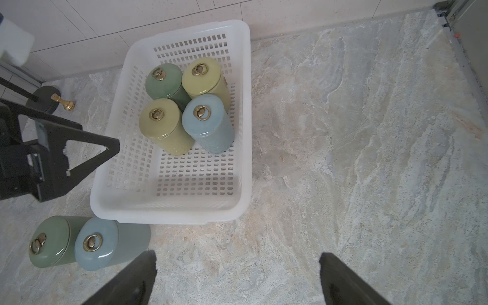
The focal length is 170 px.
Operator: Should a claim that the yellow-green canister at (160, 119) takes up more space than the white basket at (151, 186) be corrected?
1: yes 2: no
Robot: 1
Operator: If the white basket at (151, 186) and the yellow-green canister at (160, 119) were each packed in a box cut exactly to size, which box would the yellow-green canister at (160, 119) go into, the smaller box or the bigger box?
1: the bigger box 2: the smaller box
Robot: 2
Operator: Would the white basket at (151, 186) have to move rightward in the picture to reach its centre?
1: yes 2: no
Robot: 1
